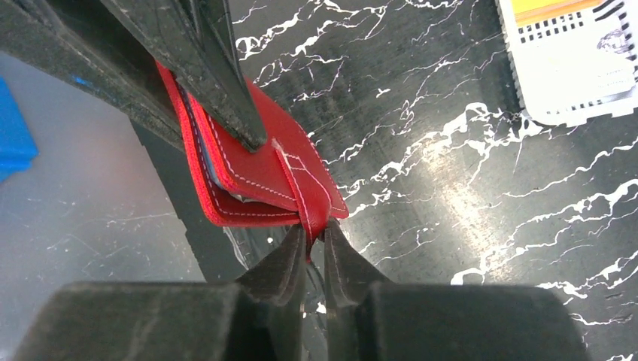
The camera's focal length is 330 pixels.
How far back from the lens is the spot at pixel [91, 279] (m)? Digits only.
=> 0.429
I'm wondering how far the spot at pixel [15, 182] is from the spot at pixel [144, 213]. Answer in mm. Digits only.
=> 216
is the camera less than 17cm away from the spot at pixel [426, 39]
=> no
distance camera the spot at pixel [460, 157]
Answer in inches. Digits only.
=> 13.3
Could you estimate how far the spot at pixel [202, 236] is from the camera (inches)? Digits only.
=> 15.5
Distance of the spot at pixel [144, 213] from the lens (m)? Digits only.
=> 0.411
